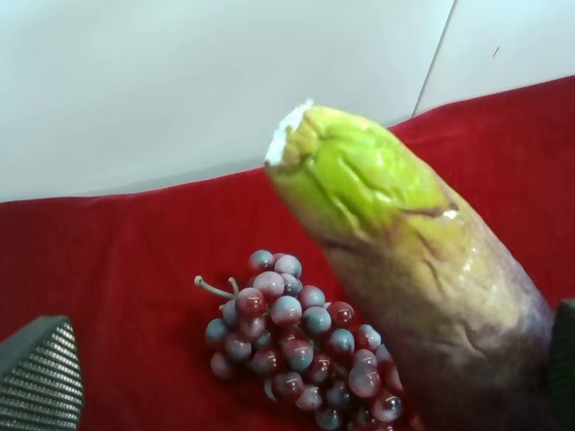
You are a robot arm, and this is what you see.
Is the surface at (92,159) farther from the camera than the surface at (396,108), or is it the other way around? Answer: surface at (396,108)
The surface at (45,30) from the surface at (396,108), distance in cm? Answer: 33.5
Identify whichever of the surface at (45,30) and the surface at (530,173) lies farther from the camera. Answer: surface at (530,173)
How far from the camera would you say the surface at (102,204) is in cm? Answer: 46.4
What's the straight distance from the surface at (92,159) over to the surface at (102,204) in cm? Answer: 4.6
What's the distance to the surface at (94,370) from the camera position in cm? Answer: 37.7
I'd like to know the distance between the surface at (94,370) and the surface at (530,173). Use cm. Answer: 41.1
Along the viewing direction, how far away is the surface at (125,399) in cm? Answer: 36.8
